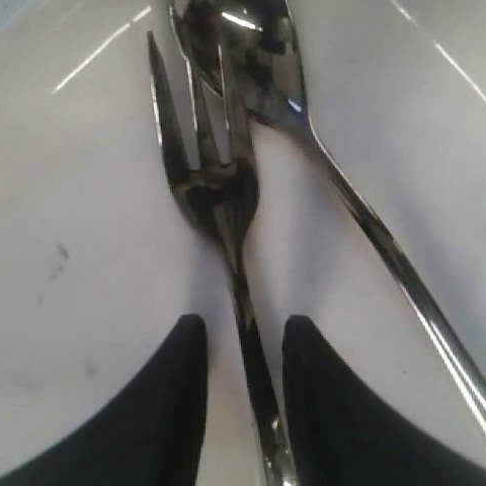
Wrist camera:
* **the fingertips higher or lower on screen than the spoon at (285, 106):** lower
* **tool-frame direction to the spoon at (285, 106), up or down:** up
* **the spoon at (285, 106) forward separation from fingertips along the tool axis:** 2.3 cm
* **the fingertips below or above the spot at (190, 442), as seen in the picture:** above
